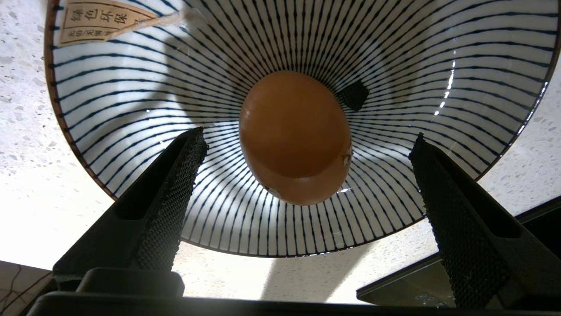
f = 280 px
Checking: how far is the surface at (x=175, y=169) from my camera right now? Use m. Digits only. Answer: 0.095
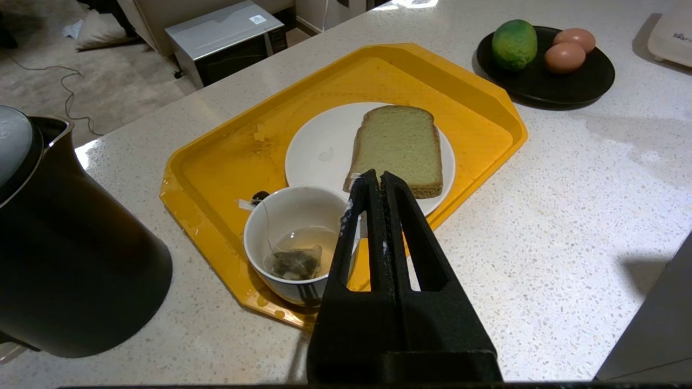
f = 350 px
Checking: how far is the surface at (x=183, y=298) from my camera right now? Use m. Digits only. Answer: 0.343
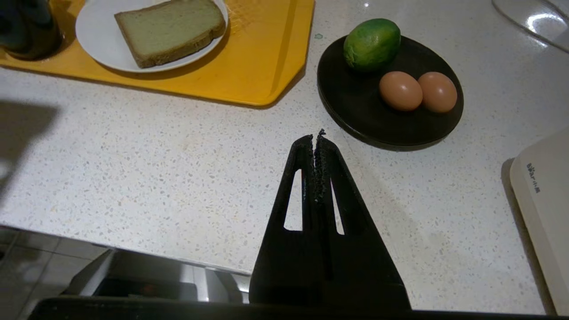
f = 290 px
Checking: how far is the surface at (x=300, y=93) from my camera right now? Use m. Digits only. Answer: 0.390
